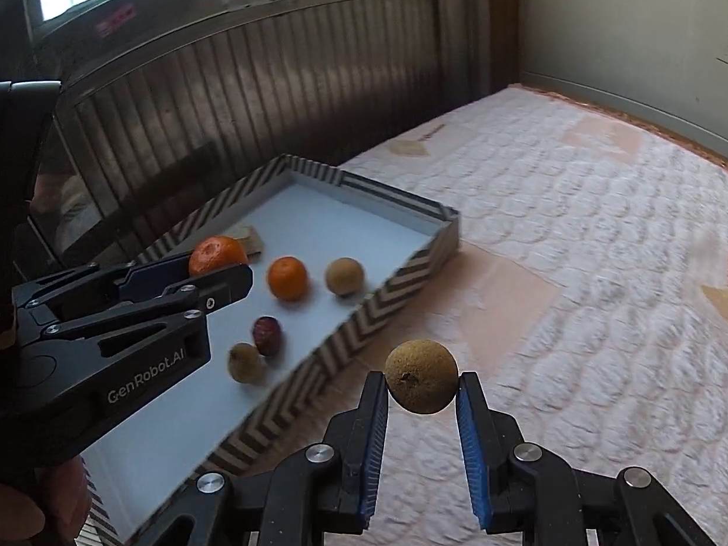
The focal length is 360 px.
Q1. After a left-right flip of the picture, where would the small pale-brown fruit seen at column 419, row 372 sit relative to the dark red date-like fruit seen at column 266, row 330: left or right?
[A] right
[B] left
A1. B

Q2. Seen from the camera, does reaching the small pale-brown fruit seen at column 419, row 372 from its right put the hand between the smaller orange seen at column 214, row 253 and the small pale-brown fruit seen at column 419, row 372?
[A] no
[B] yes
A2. A

